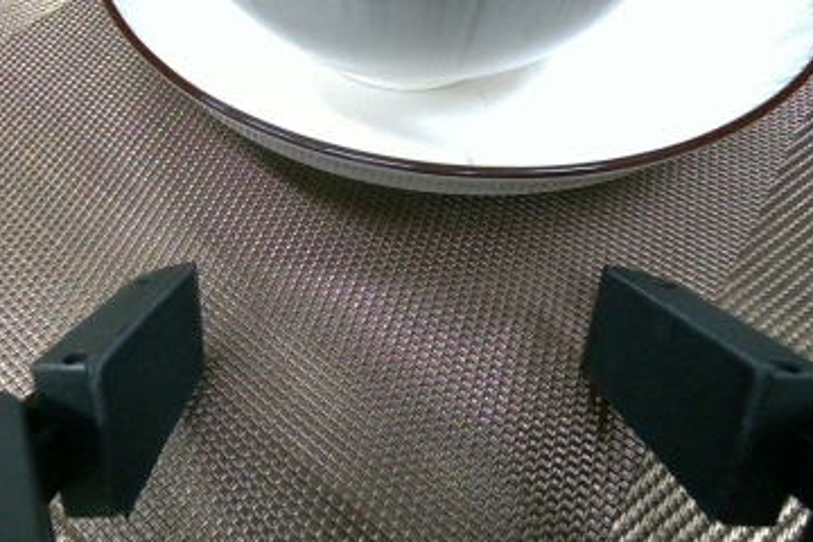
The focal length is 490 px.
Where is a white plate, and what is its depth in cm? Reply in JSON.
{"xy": [683, 66], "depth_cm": 12.7}
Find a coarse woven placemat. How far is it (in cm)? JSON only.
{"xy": [396, 421], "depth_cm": 10.0}
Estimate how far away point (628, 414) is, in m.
0.079
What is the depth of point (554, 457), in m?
0.097
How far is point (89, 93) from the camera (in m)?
0.141
